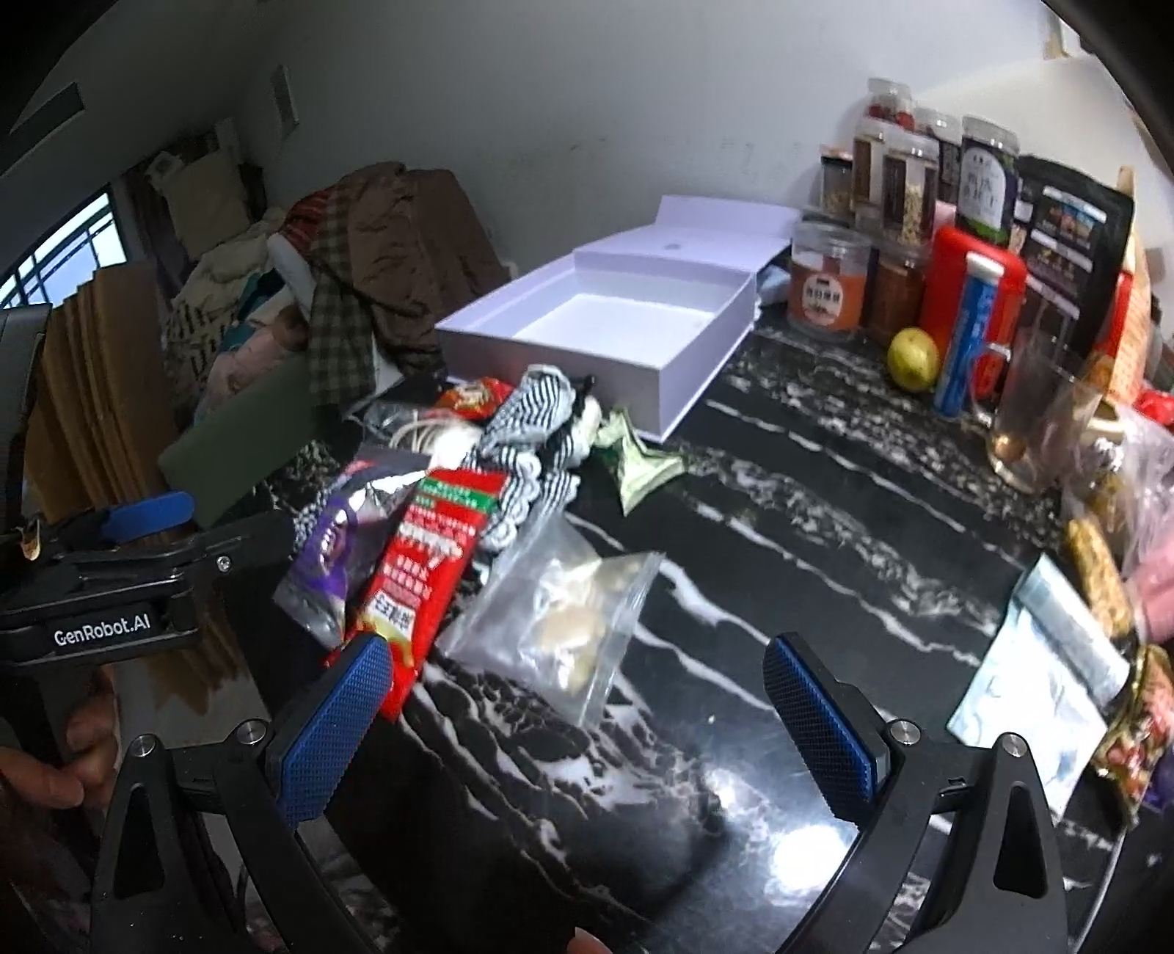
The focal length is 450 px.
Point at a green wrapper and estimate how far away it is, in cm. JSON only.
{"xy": [637, 468], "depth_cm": 27.6}
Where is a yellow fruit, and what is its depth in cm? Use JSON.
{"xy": [915, 362], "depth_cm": 29.3}
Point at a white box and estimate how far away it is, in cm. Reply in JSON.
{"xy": [646, 310], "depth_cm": 46.0}
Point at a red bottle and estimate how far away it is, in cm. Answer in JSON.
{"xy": [935, 326], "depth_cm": 29.7}
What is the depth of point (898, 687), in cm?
16.7
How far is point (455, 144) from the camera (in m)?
0.80
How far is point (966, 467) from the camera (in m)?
0.25
